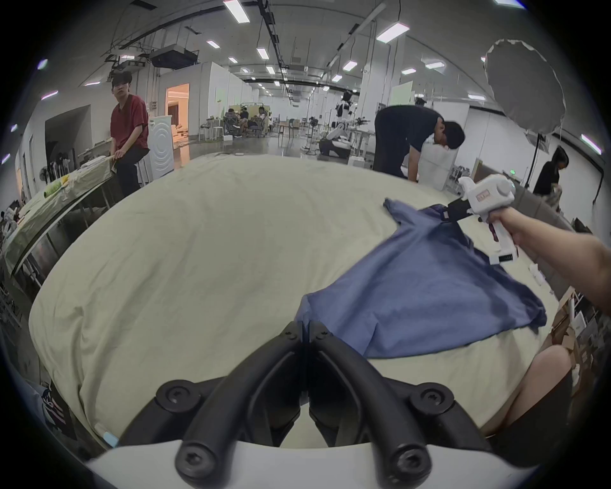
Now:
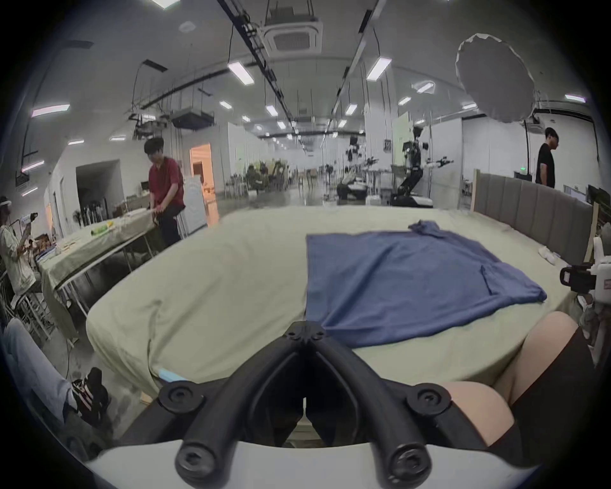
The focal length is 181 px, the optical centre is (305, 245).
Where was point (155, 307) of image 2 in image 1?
[80, 315]
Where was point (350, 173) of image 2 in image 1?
[336, 130]
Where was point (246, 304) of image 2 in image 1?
[190, 327]
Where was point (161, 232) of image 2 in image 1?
[118, 181]
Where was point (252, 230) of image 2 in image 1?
[215, 182]
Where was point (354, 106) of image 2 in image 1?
[354, 64]
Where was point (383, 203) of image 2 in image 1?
[366, 166]
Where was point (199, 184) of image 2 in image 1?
[169, 125]
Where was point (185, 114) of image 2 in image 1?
[167, 51]
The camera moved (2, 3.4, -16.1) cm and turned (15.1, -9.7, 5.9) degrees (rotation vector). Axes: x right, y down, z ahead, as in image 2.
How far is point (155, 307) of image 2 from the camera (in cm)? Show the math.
Same point in image 1: (80, 315)
Lens distortion: too large to triangulate
Depth by eye ≈ 28.0 cm
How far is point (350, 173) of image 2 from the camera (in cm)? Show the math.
Same point in image 1: (336, 130)
Lens distortion: too large to triangulate
Depth by eye ≈ 401.1 cm
